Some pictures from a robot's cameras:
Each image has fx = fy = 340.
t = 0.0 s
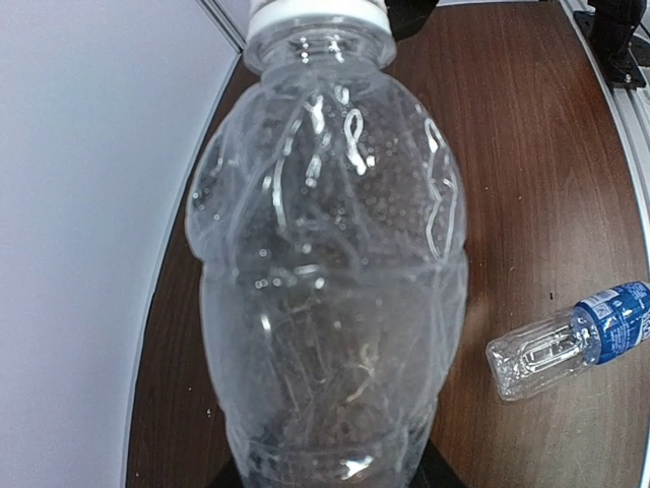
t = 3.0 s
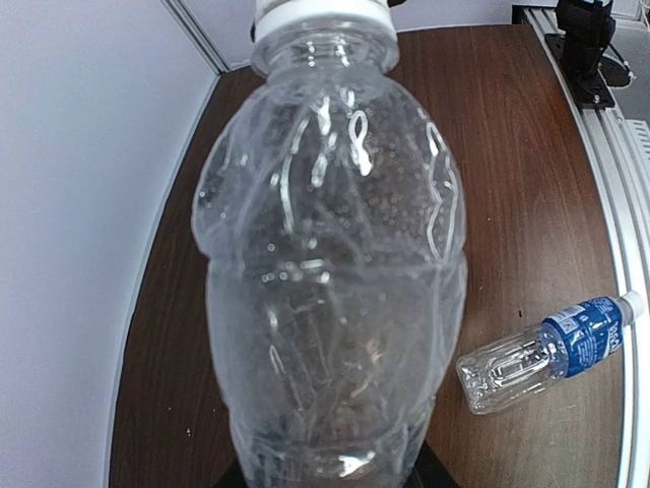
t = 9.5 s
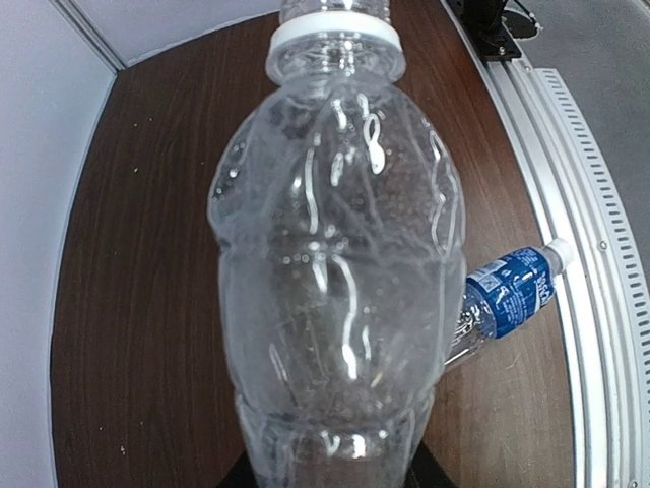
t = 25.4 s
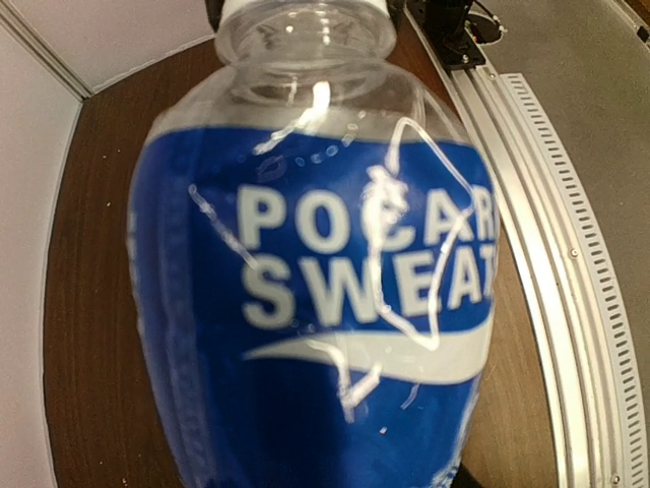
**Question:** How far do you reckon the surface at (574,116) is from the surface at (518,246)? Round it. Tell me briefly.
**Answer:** roughly 24 cm

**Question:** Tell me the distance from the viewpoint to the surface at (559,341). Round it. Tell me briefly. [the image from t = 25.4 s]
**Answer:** Depth: 31 cm.

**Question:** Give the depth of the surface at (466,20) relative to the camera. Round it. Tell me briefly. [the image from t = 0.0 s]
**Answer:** 49 cm.

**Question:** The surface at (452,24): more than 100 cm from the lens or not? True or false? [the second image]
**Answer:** false

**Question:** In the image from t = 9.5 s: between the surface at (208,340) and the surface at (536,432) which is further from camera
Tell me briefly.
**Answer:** I think the surface at (208,340).

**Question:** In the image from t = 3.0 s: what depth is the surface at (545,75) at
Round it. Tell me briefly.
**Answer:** Roughly 44 cm.

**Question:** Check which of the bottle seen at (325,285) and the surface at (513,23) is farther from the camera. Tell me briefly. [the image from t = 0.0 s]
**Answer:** The surface at (513,23) is further.

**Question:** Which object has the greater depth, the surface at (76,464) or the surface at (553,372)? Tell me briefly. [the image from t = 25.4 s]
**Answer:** The surface at (76,464) lies farther out.

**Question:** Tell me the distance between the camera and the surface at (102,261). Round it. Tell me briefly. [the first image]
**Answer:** The depth is 45 cm.

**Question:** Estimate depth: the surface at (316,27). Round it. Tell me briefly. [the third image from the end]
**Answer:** Depth: 5 cm.

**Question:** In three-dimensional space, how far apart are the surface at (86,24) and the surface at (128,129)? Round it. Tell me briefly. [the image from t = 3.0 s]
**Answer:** Just about 22 cm.

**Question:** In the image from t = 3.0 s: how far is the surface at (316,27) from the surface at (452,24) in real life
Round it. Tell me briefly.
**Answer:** Just about 71 cm.

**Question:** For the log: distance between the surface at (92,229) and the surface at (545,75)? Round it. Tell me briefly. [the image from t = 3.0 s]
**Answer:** ~78 cm

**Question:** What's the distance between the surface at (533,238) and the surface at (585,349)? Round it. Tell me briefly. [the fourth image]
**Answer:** ~14 cm

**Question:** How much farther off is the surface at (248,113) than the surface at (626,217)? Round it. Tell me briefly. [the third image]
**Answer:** Roughly 15 cm.

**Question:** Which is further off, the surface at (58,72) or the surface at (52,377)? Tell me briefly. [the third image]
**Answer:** The surface at (58,72) is farther.

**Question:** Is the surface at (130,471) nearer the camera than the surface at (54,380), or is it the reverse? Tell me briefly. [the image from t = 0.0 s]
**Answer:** That would be the surface at (54,380).

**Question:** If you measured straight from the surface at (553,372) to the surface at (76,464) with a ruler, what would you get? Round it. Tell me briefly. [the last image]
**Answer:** Around 64 cm, point to point.

